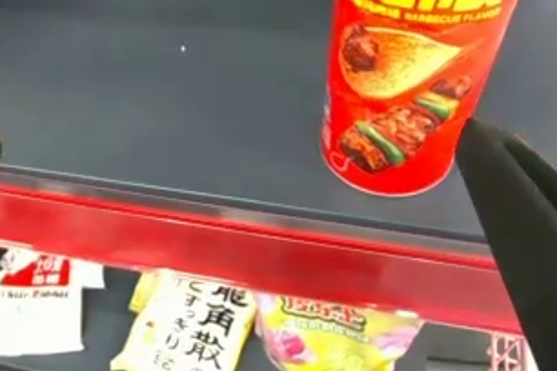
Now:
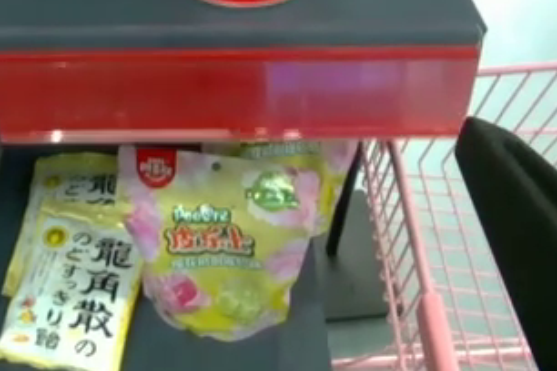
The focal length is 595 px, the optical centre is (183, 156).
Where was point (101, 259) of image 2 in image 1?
[219, 293]
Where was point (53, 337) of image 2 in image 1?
[169, 360]
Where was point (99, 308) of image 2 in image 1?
[212, 340]
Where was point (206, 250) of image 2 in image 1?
[319, 316]
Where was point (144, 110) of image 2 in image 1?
[278, 273]
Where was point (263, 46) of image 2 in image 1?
[391, 240]
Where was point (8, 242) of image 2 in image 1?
hidden
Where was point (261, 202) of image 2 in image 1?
hidden
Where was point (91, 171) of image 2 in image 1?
hidden
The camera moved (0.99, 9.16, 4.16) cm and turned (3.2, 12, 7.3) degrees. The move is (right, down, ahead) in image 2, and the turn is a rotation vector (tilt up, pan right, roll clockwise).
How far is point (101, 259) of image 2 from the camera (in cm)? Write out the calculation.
In image 1: (219, 293)
Lens distortion: small
Corrected for the turn = (219, 293) rotated by (-3.2, -12, -7.3) degrees = (113, 332)
Parallax in y = 332 − 259 = 73 px
Pixels from centre = 332 − 156 = 176 px
Depth = (focal length × move down − pixels from centre × move ahead) / parallax = (595 × 9.16 − 176 × 4.16) / 73 = (5450.2 − 732.16) / 73 = 4718.04 / 73 = 64.6 cm
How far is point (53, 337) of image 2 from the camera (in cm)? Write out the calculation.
In image 1: (169, 360)
Lens distortion: small
Corrected for the turn = (169, 360) rotated by (-3.2, -12, -7.3) degrees = (70, 411)
Parallax in y = 411 − 337 = 74 px
Pixels from centre = 411 − 156 = 255 px
Depth = (focal length × move down − pixels from centre × move ahead) / parallax = (595 × 9.16 − 255 × 4.16) / 74 = (5450.2 − 1060.8) / 74 = 4389.4 / 74 = 59.3 cm
